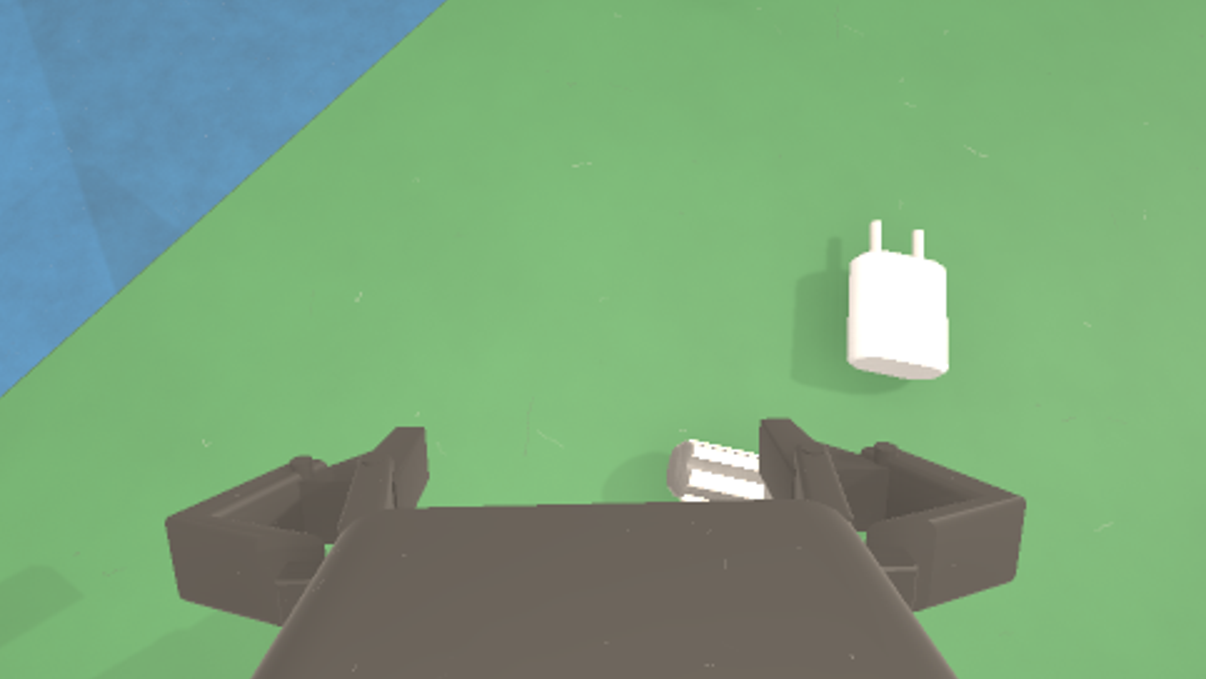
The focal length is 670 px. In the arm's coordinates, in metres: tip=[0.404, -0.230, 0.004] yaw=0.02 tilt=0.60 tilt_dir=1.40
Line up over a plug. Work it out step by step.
Plug: pixel (897, 313)
Where the gripper would land if lowered vertically: (561, 484)
Offset right in the picture ≈ 0.131 m
Offset up in the picture ≈ 0.061 m
Picture right, in the arm's axes = (cos(yaw), sin(yaw)) = (cos(0.02), sin(0.02)) = (1.000, 0.020)
Picture up, in the arm's axes = (-sin(yaw), cos(yaw)) = (-0.020, 1.000)
Move = offset right * picture right + offset up * picture up = 0.131 * (1.000, 0.020) + 0.061 * (-0.020, 1.000) = (0.130, 0.064) m
Goal = tip + move = (0.404, -0.230) + (0.130, 0.064) = (0.534, -0.166) m
Distance to move = sqrt(0.130^2 + 0.064^2) = 0.145 m
Lined up to begin with (within 0.02 m)? 0.145 >= 0.02, so no
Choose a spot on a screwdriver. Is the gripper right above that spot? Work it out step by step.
Screwdriver: pixel (715, 473)
Where the gripper would land if lowered vertically: (561, 484)
Offset right in the picture ≈ 0.052 m
Offset up in the picture ≈ 0.001 m
Picture right, in the arm's axes = (cos(yaw), sin(yaw)) = (cos(0.02), sin(0.02)) = (1.000, 0.020)
Picture up, in the arm's axes = (-sin(yaw), cos(yaw)) = (-0.020, 1.000)
Move = offset right * picture right + offset up * picture up = 0.052 * (1.000, 0.020) + 0.001 * (-0.020, 1.000) = (0.052, 0.002) m
Goal = tip + move = (0.404, -0.230) + (0.052, 0.002) = (0.456, -0.228) m
Distance to move = sqrt(0.052^2 + 0.002^2) = 0.052 m
Lined up (within 0.02 m)? 0.052 >= 0.02, so no
